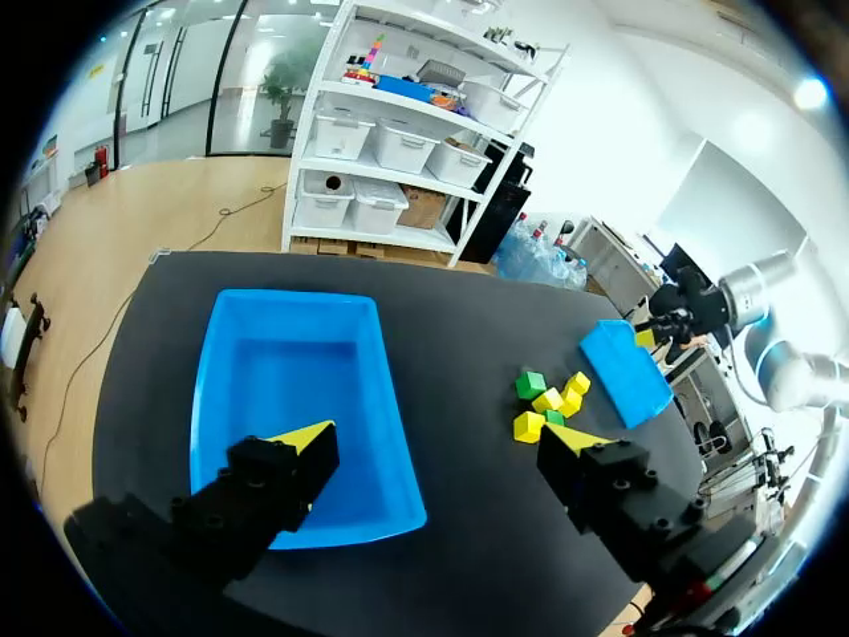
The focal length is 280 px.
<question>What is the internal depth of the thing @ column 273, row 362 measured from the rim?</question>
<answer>About 69mm</answer>
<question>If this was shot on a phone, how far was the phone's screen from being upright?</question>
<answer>About 42 degrees</answer>
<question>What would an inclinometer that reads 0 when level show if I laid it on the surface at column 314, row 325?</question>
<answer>About 88 degrees</answer>
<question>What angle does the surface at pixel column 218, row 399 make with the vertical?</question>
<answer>About 5 degrees</answer>
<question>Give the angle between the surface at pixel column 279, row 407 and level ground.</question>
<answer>About 0 degrees</answer>
